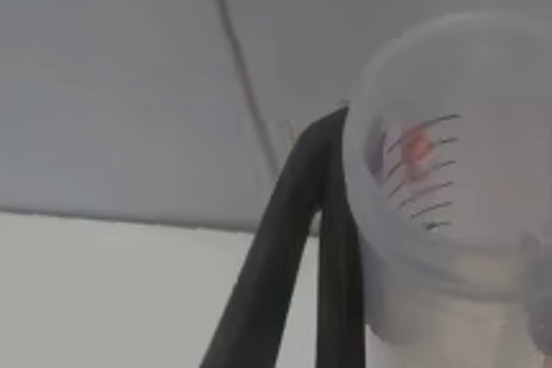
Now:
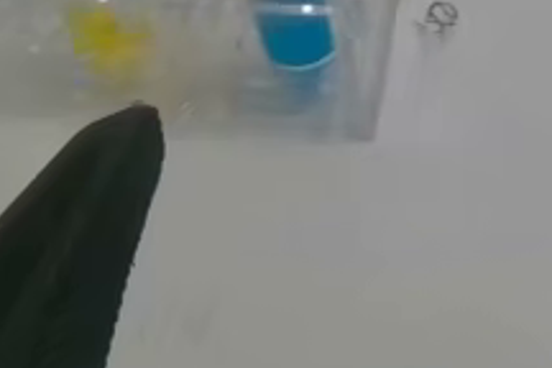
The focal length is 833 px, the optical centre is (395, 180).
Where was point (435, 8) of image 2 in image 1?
out of view
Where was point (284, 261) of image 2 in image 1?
out of view
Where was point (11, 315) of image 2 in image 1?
on the gripper
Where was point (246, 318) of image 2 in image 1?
out of view
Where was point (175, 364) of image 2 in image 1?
out of view
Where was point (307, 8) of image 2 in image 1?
out of view
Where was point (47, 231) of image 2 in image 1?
on the gripper
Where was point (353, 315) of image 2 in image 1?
out of view
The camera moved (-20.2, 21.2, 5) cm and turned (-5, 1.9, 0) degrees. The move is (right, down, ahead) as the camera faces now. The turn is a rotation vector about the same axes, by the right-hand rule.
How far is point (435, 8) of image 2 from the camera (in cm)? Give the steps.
Match in image 1: out of view, so can't triangulate
Estimated depth ≈ 35.5 cm
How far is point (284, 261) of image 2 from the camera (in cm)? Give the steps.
Match in image 1: out of view, so can't triangulate
Estimated depth ≈ 29.3 cm
